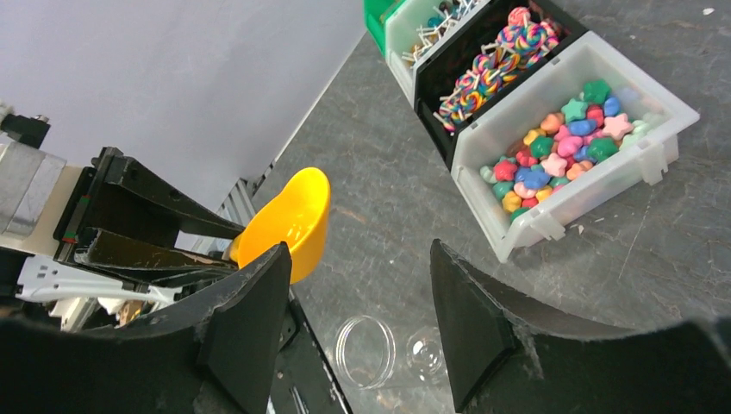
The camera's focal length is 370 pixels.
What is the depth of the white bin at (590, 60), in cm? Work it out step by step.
True size: about 12.9 cm
Opposite edges: (519, 87), (608, 199)
Size in the image = sqrt((608 - 519)^2 + (199 - 87)^2) = 143 px
Depth = focal length * true size / size in the image = 370 * 12.9 / 143 = 33.4 cm
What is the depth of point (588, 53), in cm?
32.5
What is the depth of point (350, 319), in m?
0.499
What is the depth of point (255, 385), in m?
0.101
